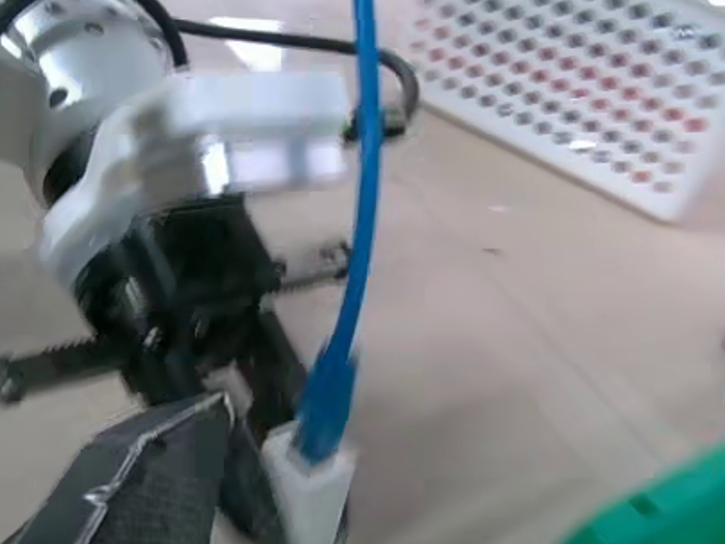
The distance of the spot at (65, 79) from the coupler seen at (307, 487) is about 13.8 centimeters.
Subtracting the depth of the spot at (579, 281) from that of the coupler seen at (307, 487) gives -20.4 centimeters.
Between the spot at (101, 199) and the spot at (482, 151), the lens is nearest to the spot at (101, 199).
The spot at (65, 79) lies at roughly 21.9 centimeters from the camera.
